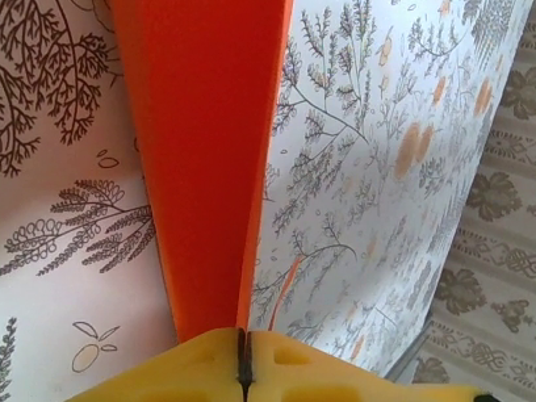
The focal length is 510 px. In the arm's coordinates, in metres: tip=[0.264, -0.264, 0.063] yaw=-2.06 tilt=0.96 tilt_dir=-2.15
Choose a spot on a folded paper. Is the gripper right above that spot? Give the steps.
Folded paper: at (204, 89)
Where the gripper would land: (70, 259)
Offset right in the image ≈ 0.041 m
Offset up in the image ≈ 0.031 m
Image right, in the arm's axes = (cos(yaw), sin(yaw)) = (cos(-2.06), sin(-2.06)) = (-0.470, -0.883)
Image up, in the arm's axes = (-sin(yaw), cos(yaw)) = (0.883, -0.470)
Move = offset right * image right + offset up * image up = 0.041 * (-0.470, -0.883) + 0.031 * (0.883, -0.470) = (0.008, -0.051) m
New position = tip + move = (0.264, -0.264) + (0.008, -0.051) = (0.272, -0.315) m
Length of the move = sqrt(0.008^2 + (-0.051)^2) = 0.052 m
Lined up (within 0.02 m)? 0.052 >= 0.02, so no
